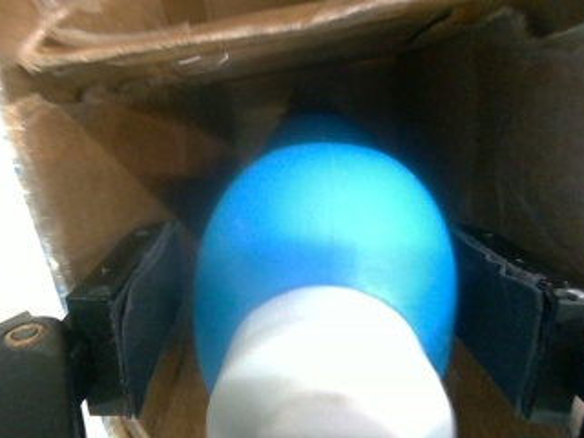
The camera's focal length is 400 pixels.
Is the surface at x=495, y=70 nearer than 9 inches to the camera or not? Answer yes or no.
Yes.
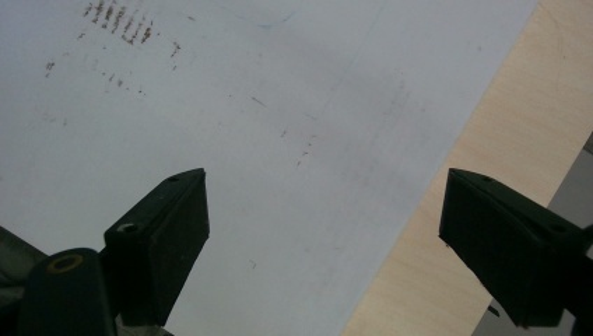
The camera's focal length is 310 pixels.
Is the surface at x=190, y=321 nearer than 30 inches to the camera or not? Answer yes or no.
Yes.
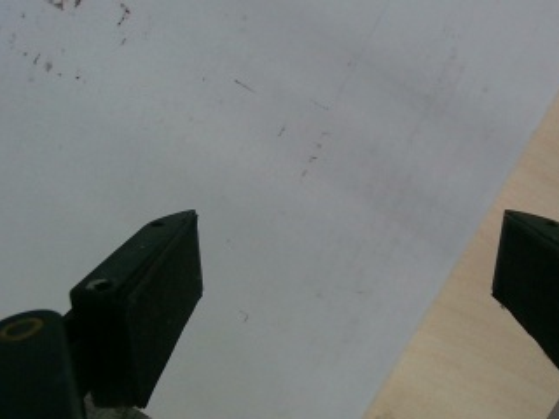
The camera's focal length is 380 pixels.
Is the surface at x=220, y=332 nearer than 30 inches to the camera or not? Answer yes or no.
Yes.
